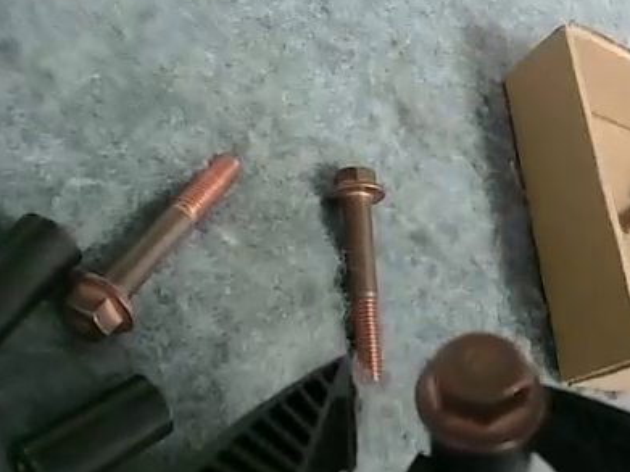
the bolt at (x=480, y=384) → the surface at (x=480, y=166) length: 203 mm
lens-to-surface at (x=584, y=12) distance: 399 mm
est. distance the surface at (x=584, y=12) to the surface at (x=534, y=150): 140 mm
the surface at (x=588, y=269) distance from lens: 267 mm
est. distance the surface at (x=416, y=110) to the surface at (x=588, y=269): 93 mm
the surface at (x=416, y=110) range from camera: 293 mm
